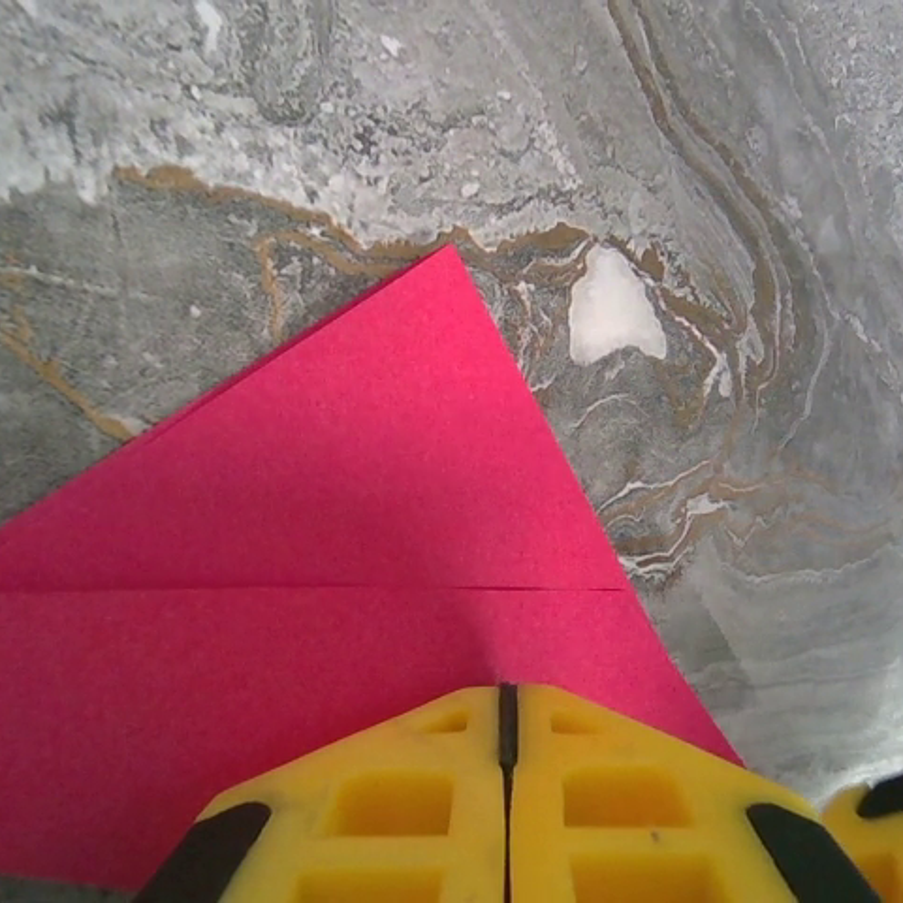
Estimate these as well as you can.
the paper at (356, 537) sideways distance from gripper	0.016 meters to the left
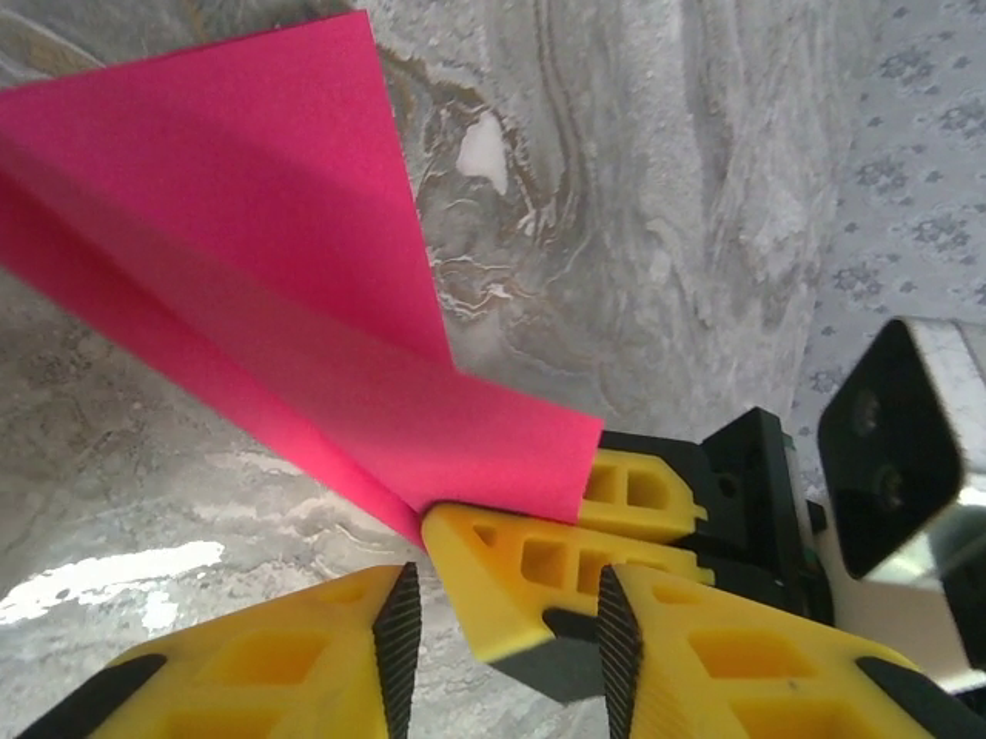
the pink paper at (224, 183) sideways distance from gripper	0.048 meters to the left
